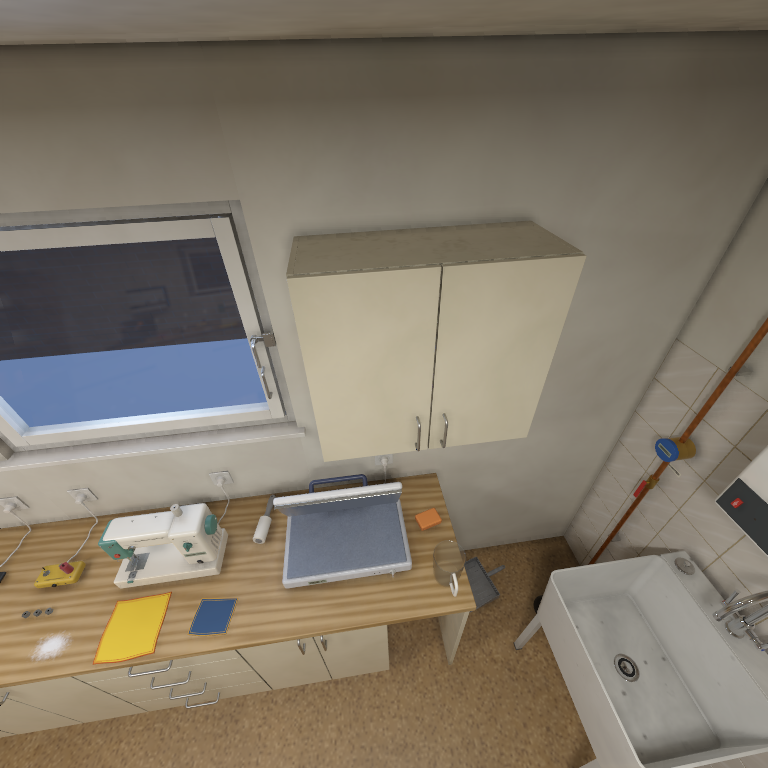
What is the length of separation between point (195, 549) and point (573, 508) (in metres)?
2.07

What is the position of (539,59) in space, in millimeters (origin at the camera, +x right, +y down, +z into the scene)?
(364, -759, 837)

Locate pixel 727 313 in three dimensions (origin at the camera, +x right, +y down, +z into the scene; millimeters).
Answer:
(1188, -244, 1239)

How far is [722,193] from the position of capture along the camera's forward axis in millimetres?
1095

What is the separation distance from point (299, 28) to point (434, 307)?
0.58m

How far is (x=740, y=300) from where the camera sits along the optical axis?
1.19 m

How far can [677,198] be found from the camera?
1.09m

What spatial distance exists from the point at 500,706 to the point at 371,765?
2.166ft

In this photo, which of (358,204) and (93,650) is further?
(93,650)

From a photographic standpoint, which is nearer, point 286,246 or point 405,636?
point 286,246

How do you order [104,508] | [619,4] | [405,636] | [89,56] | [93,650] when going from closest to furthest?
[619,4]
[89,56]
[93,650]
[104,508]
[405,636]

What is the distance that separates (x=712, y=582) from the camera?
4.574 feet

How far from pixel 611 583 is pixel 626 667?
0.964 feet

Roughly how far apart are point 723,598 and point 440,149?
1871 millimetres

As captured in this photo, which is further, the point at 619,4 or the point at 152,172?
the point at 152,172

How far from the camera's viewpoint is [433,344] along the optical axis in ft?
3.08

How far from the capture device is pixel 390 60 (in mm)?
804

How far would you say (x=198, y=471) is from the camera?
1.55 metres

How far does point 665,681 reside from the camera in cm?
139.4

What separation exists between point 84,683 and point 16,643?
289 mm

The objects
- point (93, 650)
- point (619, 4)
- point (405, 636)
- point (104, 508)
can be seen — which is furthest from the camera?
point (405, 636)

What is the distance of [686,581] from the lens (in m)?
1.39

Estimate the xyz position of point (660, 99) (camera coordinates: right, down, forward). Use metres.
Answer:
(0.710, -0.731, 0.920)
